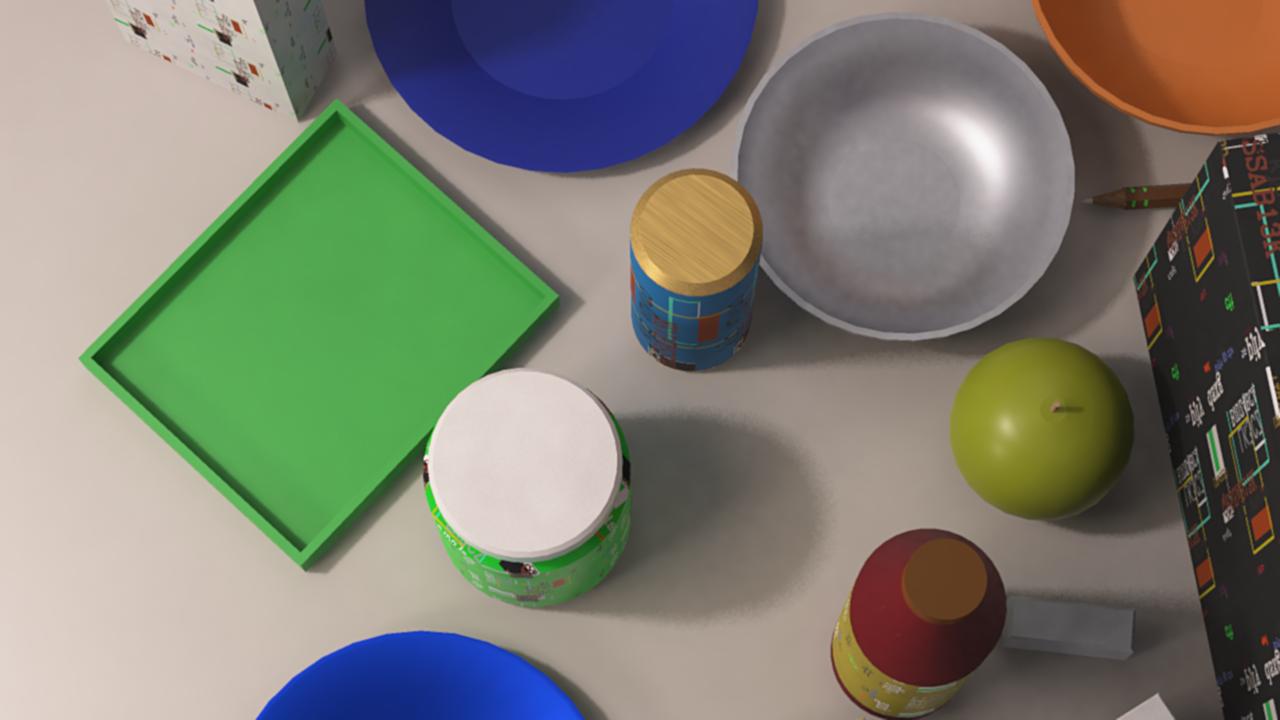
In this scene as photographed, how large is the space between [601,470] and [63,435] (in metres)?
0.265

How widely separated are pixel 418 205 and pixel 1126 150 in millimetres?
319

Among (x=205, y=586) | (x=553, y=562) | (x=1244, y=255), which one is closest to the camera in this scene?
(x=1244, y=255)

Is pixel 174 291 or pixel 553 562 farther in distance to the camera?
pixel 174 291

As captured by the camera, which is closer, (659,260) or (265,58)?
(659,260)

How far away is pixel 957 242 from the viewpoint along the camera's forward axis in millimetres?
1236

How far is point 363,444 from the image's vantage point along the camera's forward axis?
1.215 metres

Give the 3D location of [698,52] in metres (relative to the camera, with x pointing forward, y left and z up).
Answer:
(1.250, -0.026, 0.138)

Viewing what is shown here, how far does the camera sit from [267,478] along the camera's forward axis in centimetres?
121.2

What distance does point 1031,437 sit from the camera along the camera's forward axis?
3.764 feet

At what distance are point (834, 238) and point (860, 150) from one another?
0.141ft

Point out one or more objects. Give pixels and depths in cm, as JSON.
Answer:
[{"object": "bottle", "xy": [917, 623], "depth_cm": 103.3}, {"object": "can", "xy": [694, 268], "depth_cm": 109.9}]

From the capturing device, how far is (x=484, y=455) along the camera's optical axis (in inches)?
43.47

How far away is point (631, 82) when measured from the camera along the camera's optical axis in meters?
1.254

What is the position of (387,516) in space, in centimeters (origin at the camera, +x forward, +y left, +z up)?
(121.1, 11.0, -6.8)

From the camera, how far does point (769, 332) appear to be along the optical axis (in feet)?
4.038

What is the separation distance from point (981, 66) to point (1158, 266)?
0.405 ft

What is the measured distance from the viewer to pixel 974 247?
123.5 cm
